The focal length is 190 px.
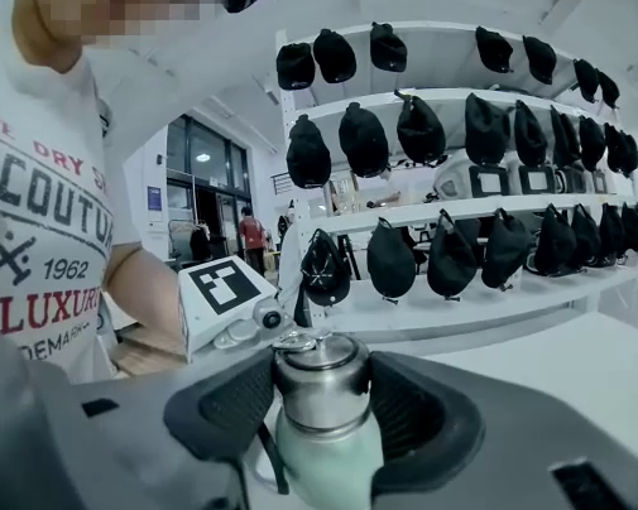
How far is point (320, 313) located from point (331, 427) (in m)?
0.611

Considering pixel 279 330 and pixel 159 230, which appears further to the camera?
pixel 159 230

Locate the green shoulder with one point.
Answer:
(325, 466)

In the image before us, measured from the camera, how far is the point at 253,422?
0.224 feet

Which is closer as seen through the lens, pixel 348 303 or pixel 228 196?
pixel 348 303

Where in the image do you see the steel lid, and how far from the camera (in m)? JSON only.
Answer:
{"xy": [321, 381], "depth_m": 0.076}

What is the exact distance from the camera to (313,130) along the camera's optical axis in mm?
526

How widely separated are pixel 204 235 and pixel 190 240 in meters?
0.390

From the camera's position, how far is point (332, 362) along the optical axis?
0.268 feet

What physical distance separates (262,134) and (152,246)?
185.80 inches

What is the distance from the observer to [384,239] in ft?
1.737

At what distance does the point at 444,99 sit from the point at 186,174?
15.792 feet

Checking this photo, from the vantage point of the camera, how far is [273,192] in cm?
666.0

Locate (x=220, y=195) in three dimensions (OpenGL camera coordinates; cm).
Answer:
(-266.0, 161.7, -473.2)

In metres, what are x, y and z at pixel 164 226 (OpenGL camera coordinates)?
(-2.761, 0.511, -2.893)

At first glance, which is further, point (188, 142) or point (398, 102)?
point (188, 142)

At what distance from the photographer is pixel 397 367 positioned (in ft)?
0.228

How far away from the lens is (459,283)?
0.489 meters

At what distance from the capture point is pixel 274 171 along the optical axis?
260.24 inches
